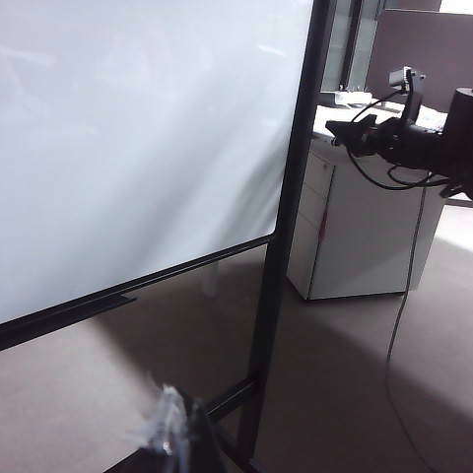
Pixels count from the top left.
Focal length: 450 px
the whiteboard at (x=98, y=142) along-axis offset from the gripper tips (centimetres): 40.1
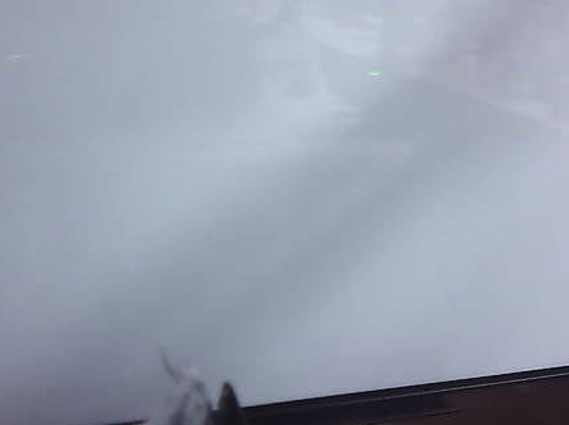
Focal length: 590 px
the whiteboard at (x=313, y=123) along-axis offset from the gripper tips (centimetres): 33.3
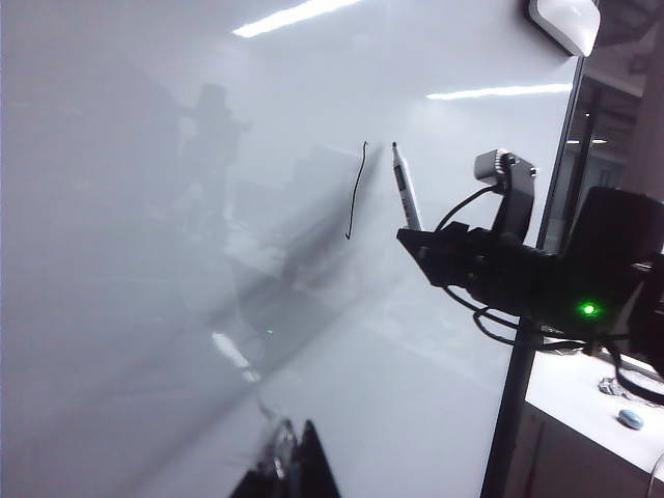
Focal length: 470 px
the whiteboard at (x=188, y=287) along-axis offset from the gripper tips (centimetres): 27.3
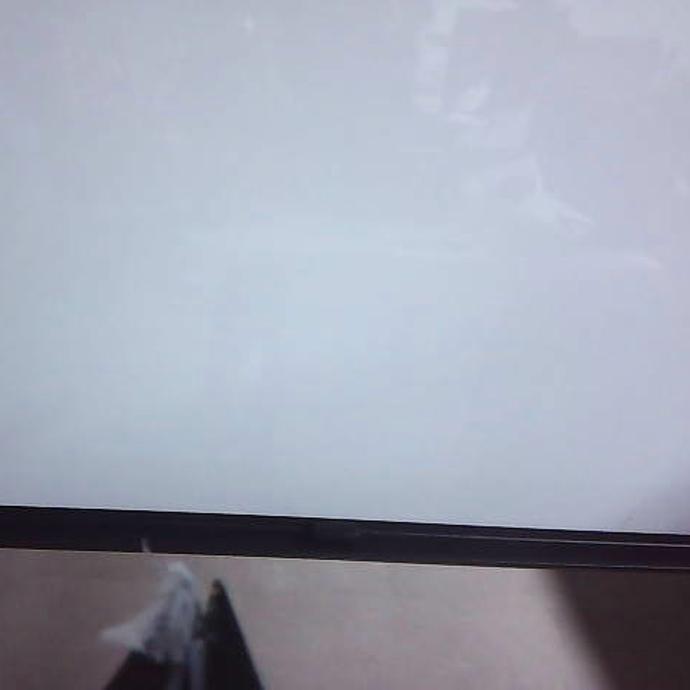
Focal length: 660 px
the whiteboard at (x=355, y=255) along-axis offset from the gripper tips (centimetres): 30.6
